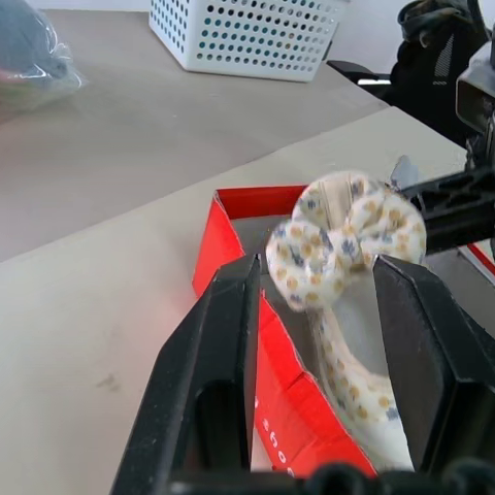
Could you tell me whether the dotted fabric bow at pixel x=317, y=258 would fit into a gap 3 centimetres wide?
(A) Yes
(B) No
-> (B)
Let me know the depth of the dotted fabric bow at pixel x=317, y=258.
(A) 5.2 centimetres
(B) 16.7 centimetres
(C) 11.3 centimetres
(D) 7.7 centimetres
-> (B)
